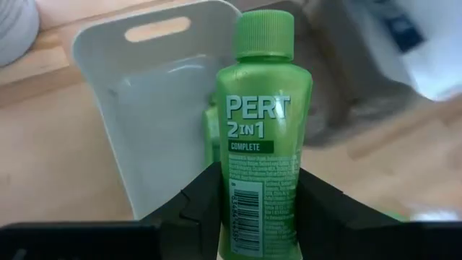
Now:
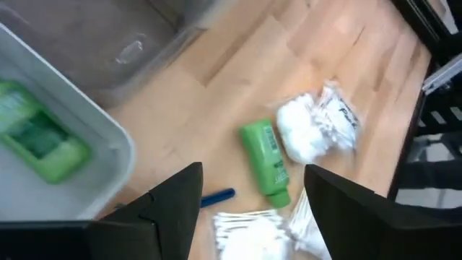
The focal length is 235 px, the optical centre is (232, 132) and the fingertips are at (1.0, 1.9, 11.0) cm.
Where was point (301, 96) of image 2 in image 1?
[446, 212]
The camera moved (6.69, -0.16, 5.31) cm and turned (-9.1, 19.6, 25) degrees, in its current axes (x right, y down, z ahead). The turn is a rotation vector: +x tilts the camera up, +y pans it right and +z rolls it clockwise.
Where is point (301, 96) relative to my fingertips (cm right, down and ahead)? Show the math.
In image 1: (446, 212)
Lens distortion: small
With the camera's turn undone = (446, 212) rotated by (9.1, -19.6, -25) degrees = (334, 100)
Parallax in x = 334 - 301 = 33 px
Pixels from centre = 334 - 232 = 102 px
Depth = (focal length * move right - pixels from centre * move ahead) / parallax = (235 * 6.69 - 102 * 5.31) / 33 = (1572.15 - 541.62) / 33 = 1030.53 / 33 = 31.2 cm
Right of the camera = (x - centre x) * depth / focal length = (301 - 232) * 31.2 / 235 = 9.2 cm
Down from the camera = (y - centre y) * depth / focal length = (96 - 132) * 31.2 / 235 = -4.8 cm
From the fingertips = (right, down, depth) - fingertips = (9.2, -4.8, 31.2) - (1.0, 1.9, 11.0) = (8.2, -6.7, 20.2) cm
Between the fingers? no
